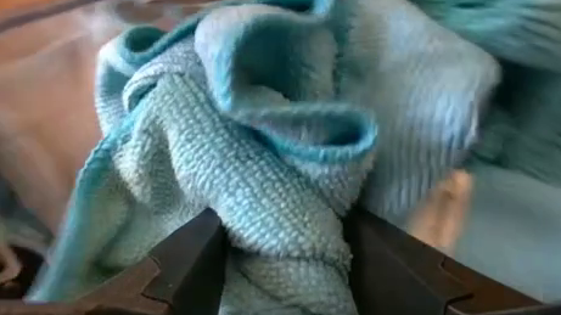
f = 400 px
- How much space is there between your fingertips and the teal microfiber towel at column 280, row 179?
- About 2.4 cm from the teal microfiber towel at column 280, row 179.
